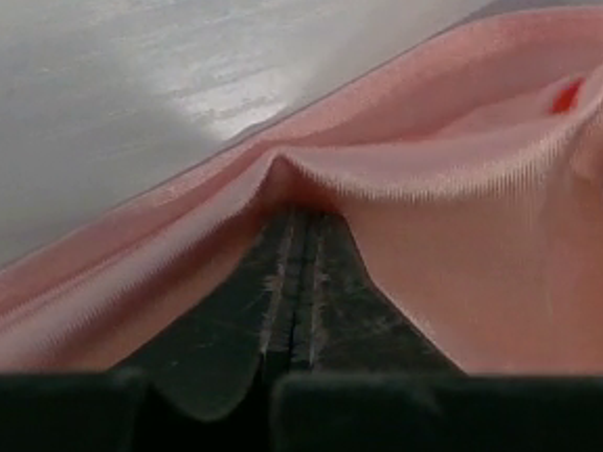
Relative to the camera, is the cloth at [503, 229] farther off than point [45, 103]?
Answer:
yes
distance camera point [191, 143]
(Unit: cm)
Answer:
Looks like 13.7 centimeters.
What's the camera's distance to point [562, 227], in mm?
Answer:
170 millimeters or so.
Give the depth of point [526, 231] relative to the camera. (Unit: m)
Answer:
It's roughly 0.168 meters from the lens.
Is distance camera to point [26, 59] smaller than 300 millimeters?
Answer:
yes
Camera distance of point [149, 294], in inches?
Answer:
Maybe 5.6 inches.
